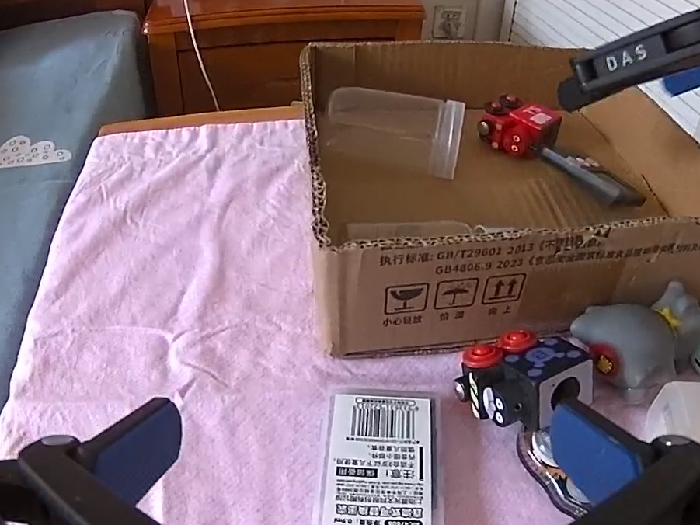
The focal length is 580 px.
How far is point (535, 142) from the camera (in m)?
0.41
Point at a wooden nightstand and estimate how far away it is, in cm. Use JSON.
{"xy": [284, 29], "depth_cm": 90.6}
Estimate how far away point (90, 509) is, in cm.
7.1
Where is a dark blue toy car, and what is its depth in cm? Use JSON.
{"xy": [521, 379], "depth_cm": 24.6}
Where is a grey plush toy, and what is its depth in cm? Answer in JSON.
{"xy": [638, 340], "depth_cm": 26.0}
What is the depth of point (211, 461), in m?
0.25
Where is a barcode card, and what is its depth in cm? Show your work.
Pixel: (383, 476)
Endpoints: (323, 475), (437, 479)
Size in the image = sqrt((437 - 323)^2 + (479 - 475)^2) = 114 px
True size: about 4.9 cm
Distance = focal length * true size / size in the image = 580 * 4.9 / 114 = 24.9 cm
